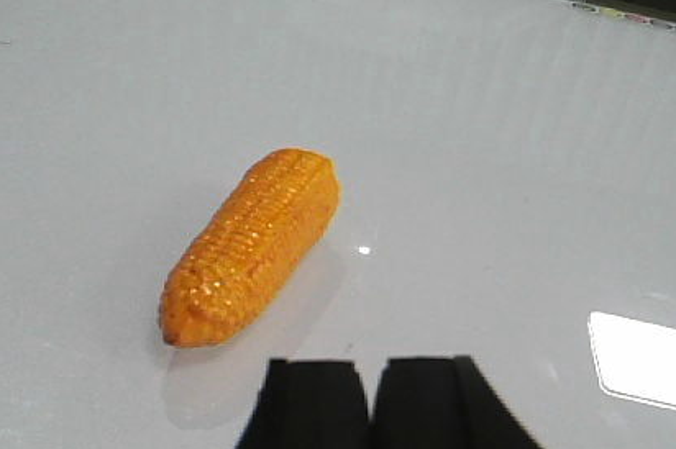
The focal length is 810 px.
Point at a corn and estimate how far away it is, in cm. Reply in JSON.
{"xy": [242, 259], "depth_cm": 32.7}
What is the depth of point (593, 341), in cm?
39.1
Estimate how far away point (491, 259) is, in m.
0.432
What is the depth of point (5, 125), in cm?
44.4
